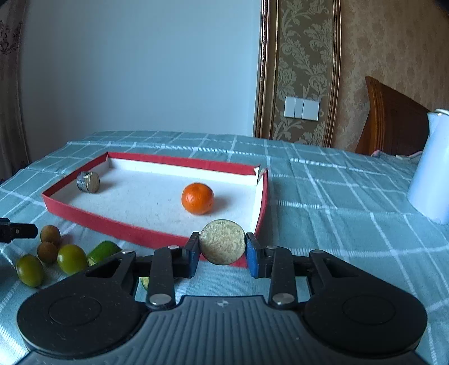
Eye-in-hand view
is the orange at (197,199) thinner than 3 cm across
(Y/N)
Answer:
N
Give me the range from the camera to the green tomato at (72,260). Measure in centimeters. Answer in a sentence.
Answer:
The estimated depth of the green tomato at (72,260) from the camera is 15.8 cm.
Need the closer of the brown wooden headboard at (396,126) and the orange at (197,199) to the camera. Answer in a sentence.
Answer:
Between the brown wooden headboard at (396,126) and the orange at (197,199), the one that comes first in depth is the orange.
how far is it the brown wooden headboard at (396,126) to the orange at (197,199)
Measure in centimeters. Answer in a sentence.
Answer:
The brown wooden headboard at (396,126) and the orange at (197,199) are 125.3 cm apart.
